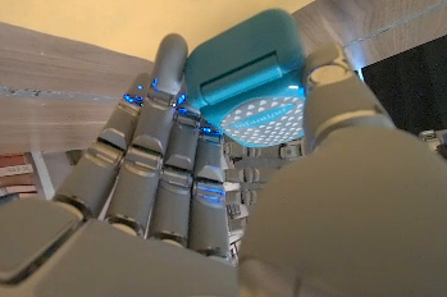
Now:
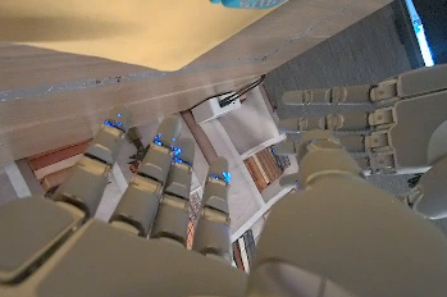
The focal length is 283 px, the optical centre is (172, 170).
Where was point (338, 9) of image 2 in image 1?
hidden
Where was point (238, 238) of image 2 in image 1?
hidden
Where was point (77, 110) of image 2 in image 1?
out of view
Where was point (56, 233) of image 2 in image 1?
on the gripper
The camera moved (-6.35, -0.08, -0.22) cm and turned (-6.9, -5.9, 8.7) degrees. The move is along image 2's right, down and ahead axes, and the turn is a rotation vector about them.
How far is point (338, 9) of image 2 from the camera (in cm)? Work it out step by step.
Match in image 1: hidden, so can't triangulate
Depth by eye ≈ 42.7 cm
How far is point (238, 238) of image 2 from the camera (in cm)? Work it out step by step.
Match in image 1: hidden, so can't triangulate
Depth by eye ≈ 73.4 cm
